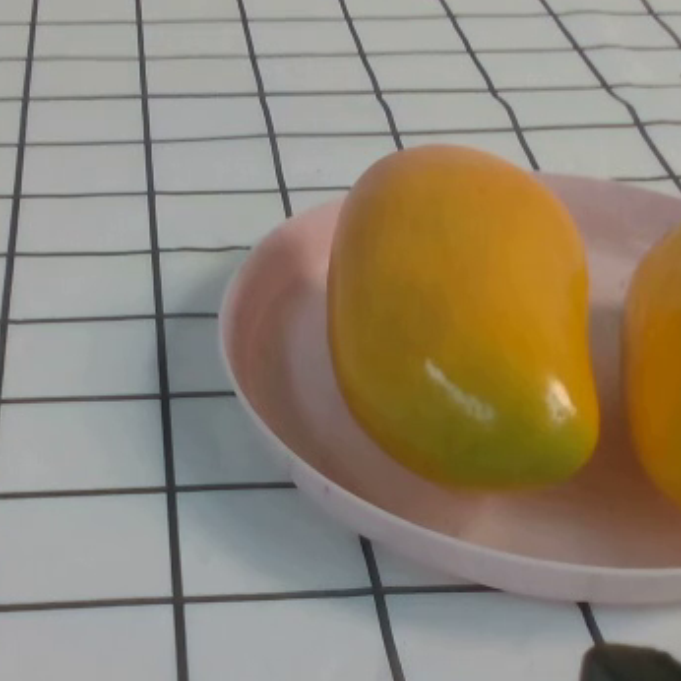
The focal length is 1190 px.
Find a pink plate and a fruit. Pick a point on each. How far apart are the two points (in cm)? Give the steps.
Pink plate: at (601, 536), depth: about 30.1 cm
Fruit: at (455, 274), depth: about 28.8 cm
Gap in the image plane: about 7.4 cm
Depth gap = 30.1 - 28.8 = 1.3 cm
Total distance = sqrt(gap in the image plane^2 + depth gap^2) = sqrt(7.4^2 + 1.3^2) = 7.5 cm
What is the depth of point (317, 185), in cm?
44.0
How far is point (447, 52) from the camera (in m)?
0.53
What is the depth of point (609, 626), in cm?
28.2
